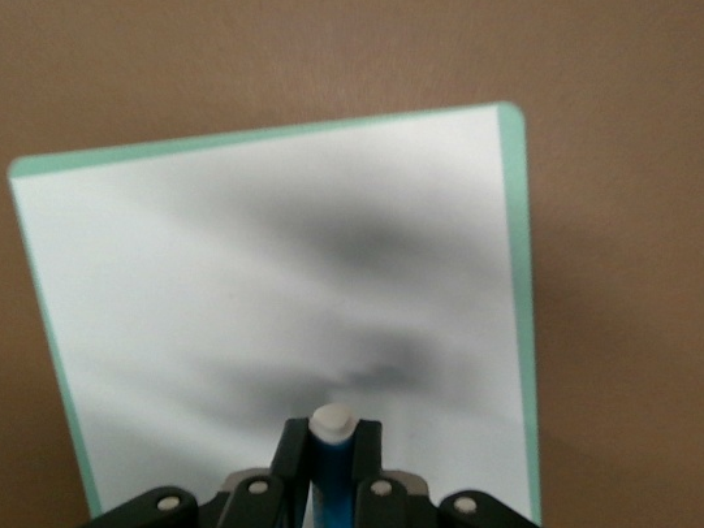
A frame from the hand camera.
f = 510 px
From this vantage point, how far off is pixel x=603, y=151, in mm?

about 204 mm

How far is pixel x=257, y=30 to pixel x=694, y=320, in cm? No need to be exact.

about 22 cm

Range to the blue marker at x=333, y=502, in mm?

about 161 mm

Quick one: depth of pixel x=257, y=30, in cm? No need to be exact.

about 20 cm

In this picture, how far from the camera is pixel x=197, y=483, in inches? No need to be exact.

about 10 in

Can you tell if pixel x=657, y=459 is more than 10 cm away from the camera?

yes

